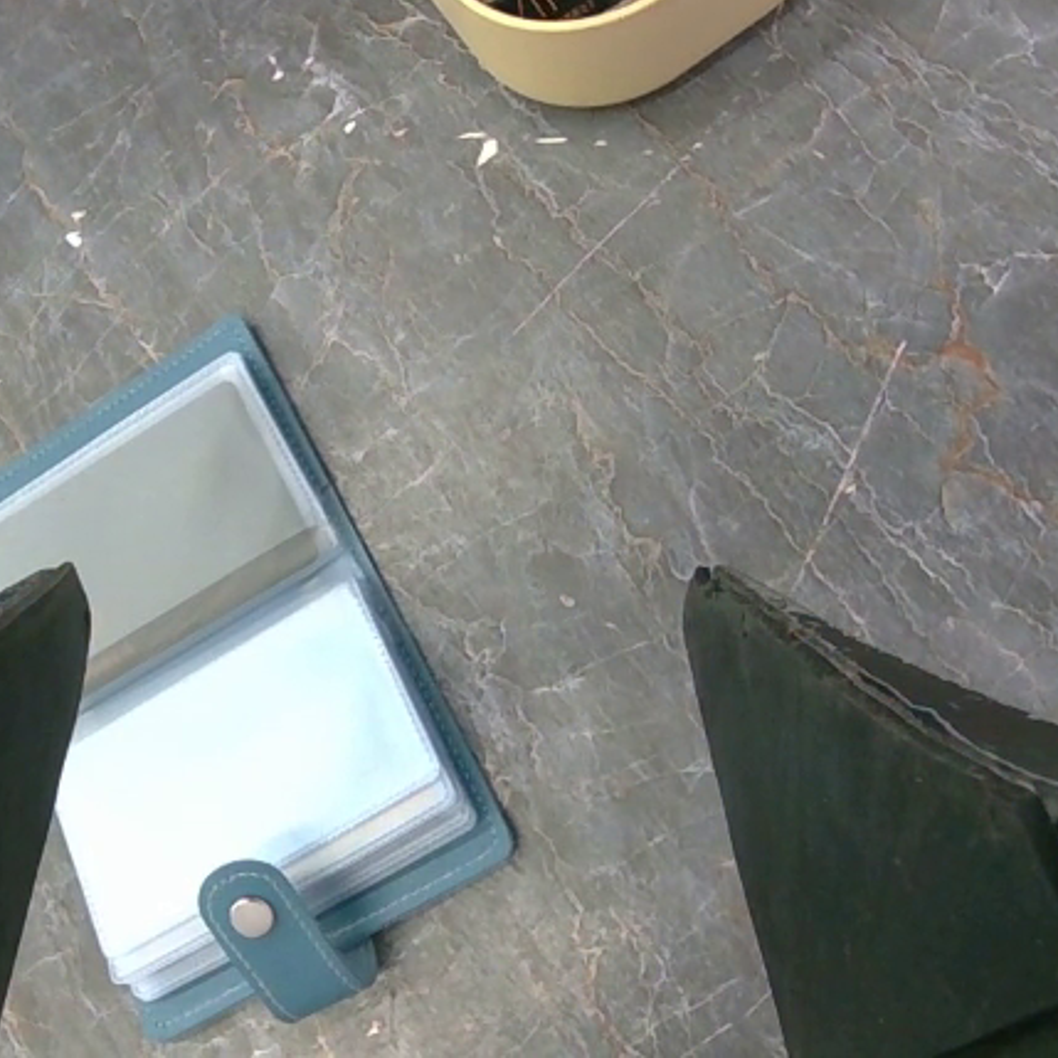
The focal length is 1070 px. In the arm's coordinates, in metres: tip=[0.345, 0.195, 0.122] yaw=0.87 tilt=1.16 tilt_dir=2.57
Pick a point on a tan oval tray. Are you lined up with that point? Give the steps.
Tan oval tray: pixel (593, 60)
Spot straight below the gripper: (518, 653)
Error right in the picture ≈ 0.028 m
Error up in the picture ≈ 0.135 m
Picture right, in the arm's axes = (cos(yaw), sin(yaw)) = (cos(0.87), sin(0.87)) = (0.645, 0.764)
Picture up, in the arm's axes = (-sin(yaw), cos(yaw)) = (-0.764, 0.645)
Move = error right * picture right + error up * picture up = 0.028 * (0.645, 0.764) + 0.135 * (-0.764, 0.645) = (-0.085, 0.108) m
New position = tip + move = (0.345, 0.195) + (-0.085, 0.108) = (0.260, 0.303) m
Distance to move = sqrt((-0.085)^2 + 0.108^2) = 0.137 m
Lined up (within 0.02 m)? 0.137 >= 0.02, so no
